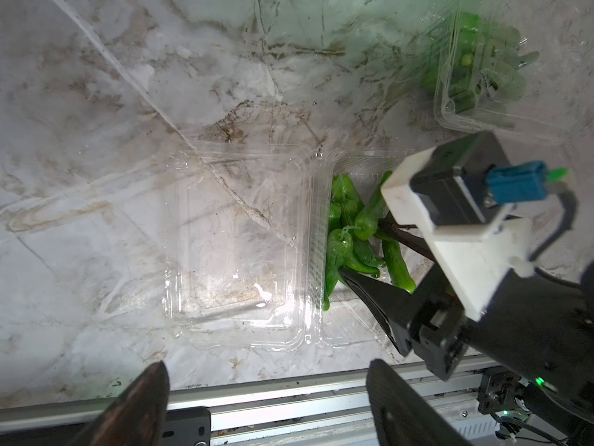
Which has the larger distance to the camera, point [227, 37] or point [483, 95]?
Out of point [227, 37] and point [483, 95], the one further from the camera is point [483, 95].

Tell me the distance from the viewpoint to point [435, 170].
Point [435, 170] is at a depth of 13.4 centimeters.

From the viewpoint of this shot, is point [347, 298] under 20 centimeters away? Return a boolean.
false

Work out how far point [274, 47] is from point [227, 37].
The segment joining point [274, 47] and point [227, 37] has a length of 4.3 centimeters.

Please report the distance between the lens and point [4, 367].
Point [4, 367] appears at a camera distance of 18.4 centimeters.

